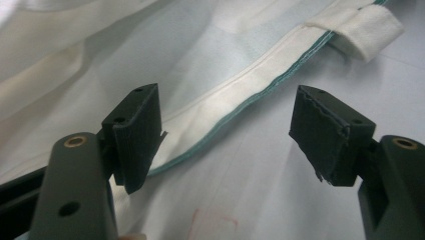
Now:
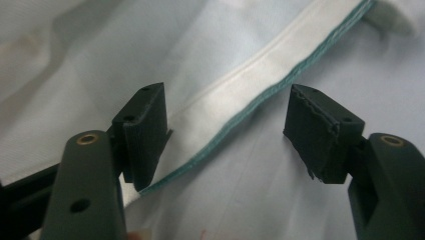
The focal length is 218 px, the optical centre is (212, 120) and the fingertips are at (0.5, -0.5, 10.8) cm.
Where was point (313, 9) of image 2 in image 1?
[290, 37]
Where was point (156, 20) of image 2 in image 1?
[164, 39]
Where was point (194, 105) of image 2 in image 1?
[192, 108]
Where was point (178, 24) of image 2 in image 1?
[183, 44]
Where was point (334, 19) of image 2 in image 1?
[305, 45]
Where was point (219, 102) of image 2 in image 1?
[213, 105]
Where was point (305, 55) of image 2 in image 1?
[282, 71]
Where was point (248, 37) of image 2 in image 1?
[239, 56]
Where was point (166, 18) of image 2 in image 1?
[172, 38]
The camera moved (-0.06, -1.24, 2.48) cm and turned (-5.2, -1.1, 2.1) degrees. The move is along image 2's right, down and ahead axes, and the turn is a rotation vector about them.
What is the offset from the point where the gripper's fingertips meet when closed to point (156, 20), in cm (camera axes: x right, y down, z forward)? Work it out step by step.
Same point in image 1: (164, 39)
Lens distortion: small
Without the rotation = (164, 39) rotated by (5.2, 1.1, -2.1) degrees = (163, 18)
Disparity in x = 163 − 156 = 7 px, too small to triangulate
Depth by eye ≈ 13.3 cm
Right of the camera = (x − centre x) × depth / focal length = (156 − 212) × 13.3 / 218 = -3.4 cm
Down from the camera = (y − centre y) × depth / focal length = (20 − 120) × 13.3 / 218 = -6.1 cm
From the fingertips = (right, down, depth) − fingertips = (-3.4, -6.1, 13.3) − (0.5, -0.5, 10.8) = (-3.9, -5.6, 2.5) cm
Between the fingers? no
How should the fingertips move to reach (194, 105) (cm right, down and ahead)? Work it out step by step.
Same point in image 1: (192, 108)
Lens distortion: small, but there's too little parallax to triangulate reliably
Depth by eye ≈ 12.0 cm
Right of the camera = (x − centre x) × depth / focal length = (194 − 212) × 12.0 / 218 = -1.0 cm
Down from the camera = (y − centre y) × depth / focal length = (105 − 120) × 12.0 / 218 = -0.8 cm
From the fingertips = (right, down, depth) − fingertips = (-1.0, -0.8, 12.0) − (0.5, -0.5, 10.8) = (-1.5, -0.3, 1.2) cm
Between the fingers? maybe
